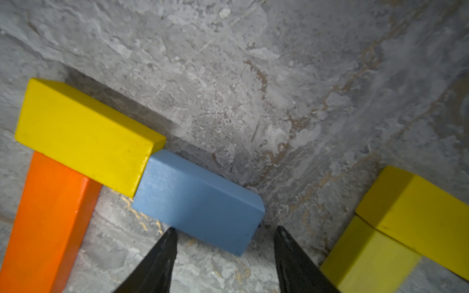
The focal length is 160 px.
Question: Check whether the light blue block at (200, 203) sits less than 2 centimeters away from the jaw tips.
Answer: No.

